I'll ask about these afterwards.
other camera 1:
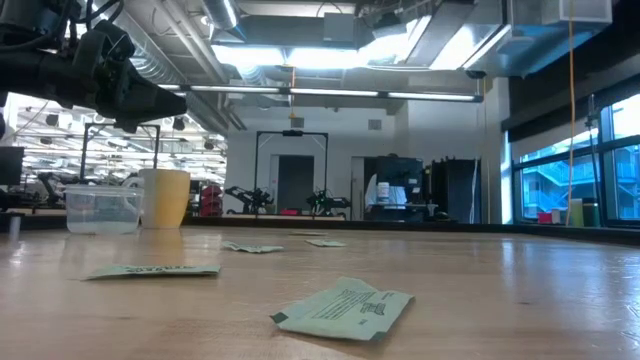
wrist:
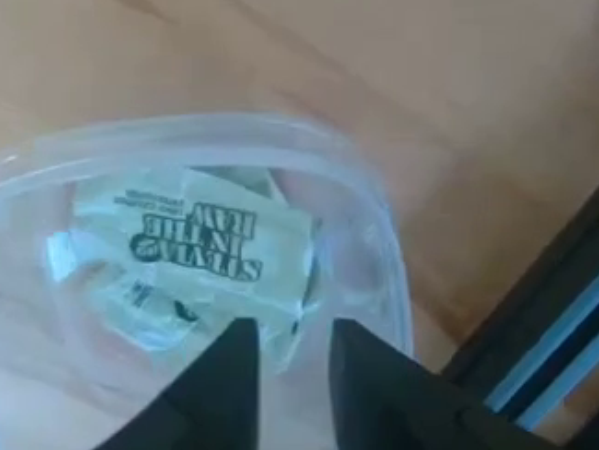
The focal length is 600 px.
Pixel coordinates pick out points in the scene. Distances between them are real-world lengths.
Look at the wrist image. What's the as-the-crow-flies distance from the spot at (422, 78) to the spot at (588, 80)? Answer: 41 millimetres
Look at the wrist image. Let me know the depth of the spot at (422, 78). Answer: 149 millimetres
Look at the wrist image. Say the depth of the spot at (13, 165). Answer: 147 millimetres
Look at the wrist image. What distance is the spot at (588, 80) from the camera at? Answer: 152 millimetres
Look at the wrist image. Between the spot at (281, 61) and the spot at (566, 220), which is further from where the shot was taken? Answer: the spot at (566, 220)
